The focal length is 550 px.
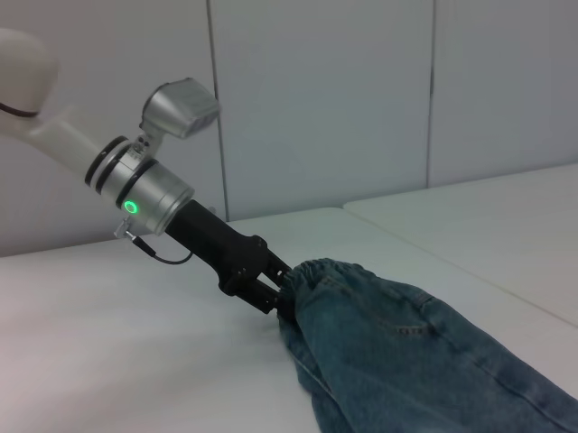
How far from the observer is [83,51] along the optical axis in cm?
74.8

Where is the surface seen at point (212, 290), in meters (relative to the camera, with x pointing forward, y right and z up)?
(0.642, -0.096, -0.085)

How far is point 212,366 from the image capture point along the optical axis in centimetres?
48.4

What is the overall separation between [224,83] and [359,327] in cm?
49.0

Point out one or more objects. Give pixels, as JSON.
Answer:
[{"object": "waist", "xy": [325, 271]}]

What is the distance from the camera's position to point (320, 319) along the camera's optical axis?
0.492 m

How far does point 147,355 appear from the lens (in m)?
0.508

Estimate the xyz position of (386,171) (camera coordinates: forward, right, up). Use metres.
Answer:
(1.001, 0.167, 0.084)

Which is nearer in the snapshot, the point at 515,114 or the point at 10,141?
the point at 10,141

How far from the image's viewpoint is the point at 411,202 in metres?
0.962

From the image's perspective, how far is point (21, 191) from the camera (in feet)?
2.535

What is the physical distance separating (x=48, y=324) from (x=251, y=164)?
16.51 inches

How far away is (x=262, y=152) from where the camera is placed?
0.896m

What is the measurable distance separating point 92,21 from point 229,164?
0.282 meters

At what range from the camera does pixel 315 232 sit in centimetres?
83.2

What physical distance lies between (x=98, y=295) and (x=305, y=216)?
37.5 centimetres

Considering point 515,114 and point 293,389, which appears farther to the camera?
point 515,114
